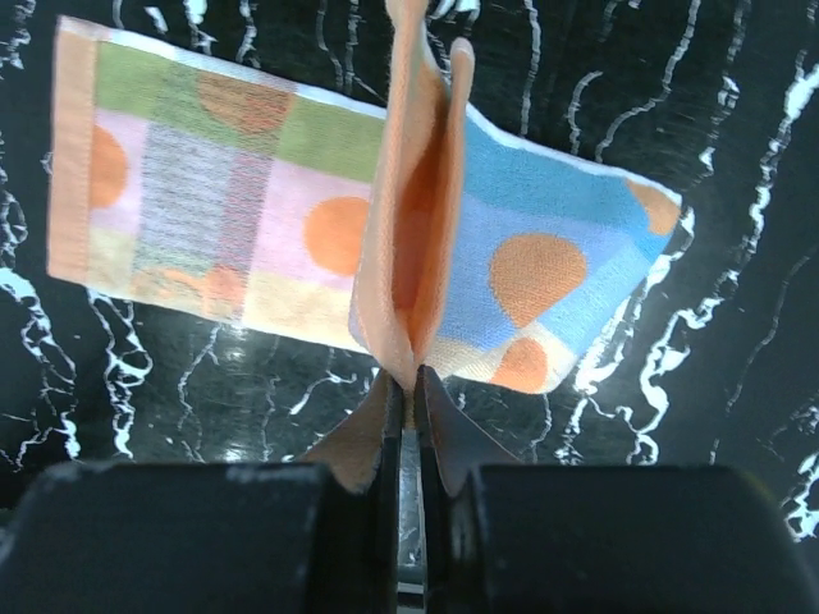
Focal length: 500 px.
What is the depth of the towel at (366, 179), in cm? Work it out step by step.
Physical size ≈ 31.3 cm
Edges: (55, 81), (648, 268)
Apparent size = √((648 − 55)² + (268 − 81)²) = 622 px
Depth = focal length × physical size / apparent size = 500 × 31.3 / 622 = 25.2 cm
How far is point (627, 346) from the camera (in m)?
0.304
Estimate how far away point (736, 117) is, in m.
0.254
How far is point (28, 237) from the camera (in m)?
0.273
